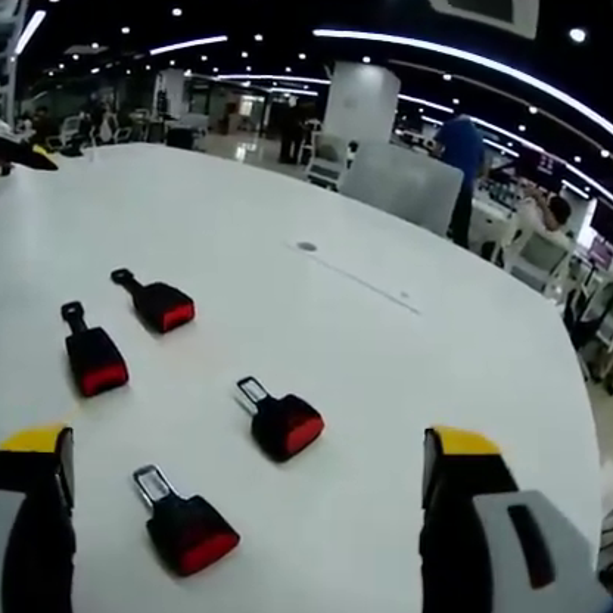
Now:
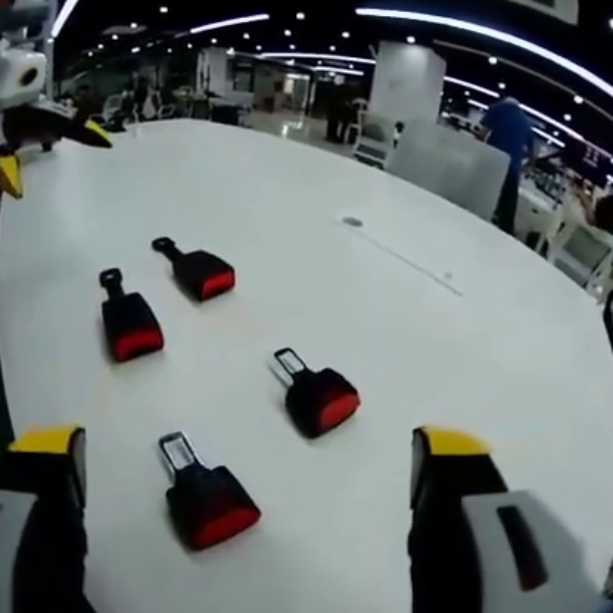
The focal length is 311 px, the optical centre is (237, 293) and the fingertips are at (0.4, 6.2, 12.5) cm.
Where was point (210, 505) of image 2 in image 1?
[190, 533]
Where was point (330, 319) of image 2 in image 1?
[289, 345]
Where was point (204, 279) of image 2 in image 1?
[164, 311]
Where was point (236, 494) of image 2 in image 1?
[214, 521]
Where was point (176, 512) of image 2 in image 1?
[157, 541]
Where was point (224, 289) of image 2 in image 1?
[185, 321]
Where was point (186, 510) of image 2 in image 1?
[167, 539]
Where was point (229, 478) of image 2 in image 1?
[205, 506]
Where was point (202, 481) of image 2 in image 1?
[179, 510]
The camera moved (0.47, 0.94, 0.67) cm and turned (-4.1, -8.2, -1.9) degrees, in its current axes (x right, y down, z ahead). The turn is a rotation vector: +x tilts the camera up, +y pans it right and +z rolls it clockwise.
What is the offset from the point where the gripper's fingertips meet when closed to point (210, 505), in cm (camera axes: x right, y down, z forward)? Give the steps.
In image 1: (190, 533)
Lens distortion: too large to triangulate
Estimated depth ≈ 15.8 cm
Right of the camera ≈ -1.6 cm
Down from the camera ≈ 13.0 cm
From the fingertips = (right, down, depth) − fingertips = (-1.6, 13.0, 15.8) − (0.4, 6.2, 12.5) = (-2.0, 6.8, 3.3) cm
Between the fingers? no
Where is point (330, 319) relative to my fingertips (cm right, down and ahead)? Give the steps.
In image 1: (289, 345)
Lens distortion: small
Corrected for the turn = (289, 345) rotated by (4.1, 8.2, 1.9) degrees = (334, 326)
Shift in y = 326 − 319 = 7 px, too small to triangulate
Estimated depth ≈ 34.4 cm
Right of the camera ≈ 10.7 cm
Down from the camera ≈ 2.9 cm
From the fingertips = (right, down, depth) − fingertips = (10.7, 2.9, 34.4) − (0.4, 6.2, 12.5) = (10.3, -3.3, 21.9) cm
Between the fingers? no
